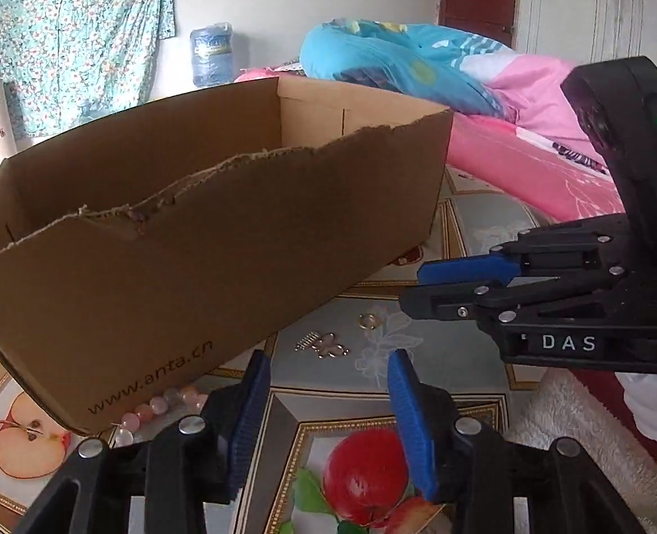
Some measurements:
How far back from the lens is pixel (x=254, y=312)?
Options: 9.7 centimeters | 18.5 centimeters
18.5 centimeters
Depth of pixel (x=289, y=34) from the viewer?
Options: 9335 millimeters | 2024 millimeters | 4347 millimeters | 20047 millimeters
2024 millimeters
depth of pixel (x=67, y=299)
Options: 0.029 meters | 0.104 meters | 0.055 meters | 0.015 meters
0.104 meters
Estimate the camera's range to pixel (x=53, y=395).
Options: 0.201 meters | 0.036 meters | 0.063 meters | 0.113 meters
0.113 meters
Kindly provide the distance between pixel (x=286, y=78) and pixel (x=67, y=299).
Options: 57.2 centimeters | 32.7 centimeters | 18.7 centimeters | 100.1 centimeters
32.7 centimeters
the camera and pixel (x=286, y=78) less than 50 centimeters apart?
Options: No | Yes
Yes
